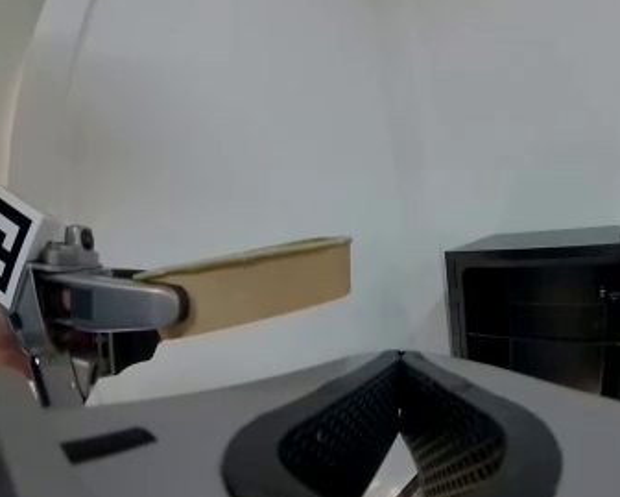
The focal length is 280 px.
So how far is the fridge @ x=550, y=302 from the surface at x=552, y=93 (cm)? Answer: 59.9
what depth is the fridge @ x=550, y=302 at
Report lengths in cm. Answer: 53.7
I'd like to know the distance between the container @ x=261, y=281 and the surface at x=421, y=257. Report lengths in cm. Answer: 81.0
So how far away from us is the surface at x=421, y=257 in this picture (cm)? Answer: 89.8
